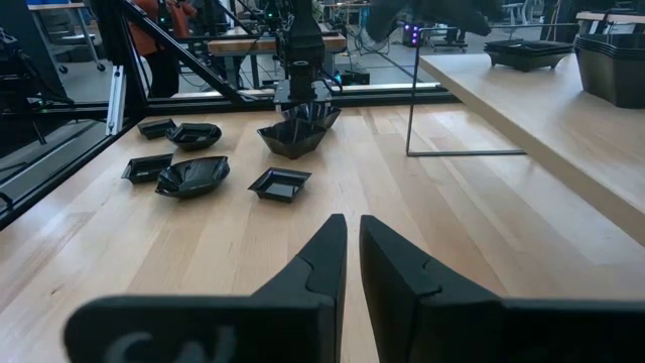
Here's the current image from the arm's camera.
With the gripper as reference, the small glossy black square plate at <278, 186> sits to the left.
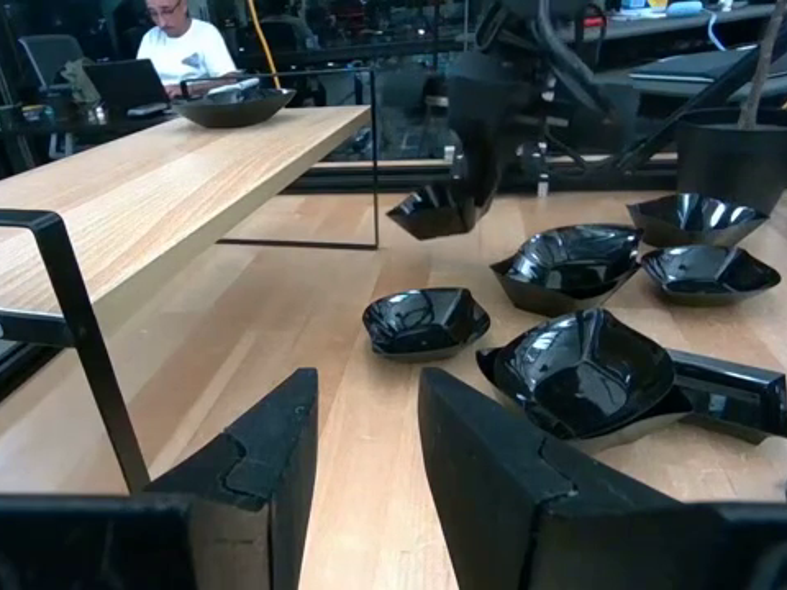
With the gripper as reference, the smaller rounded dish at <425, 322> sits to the right.
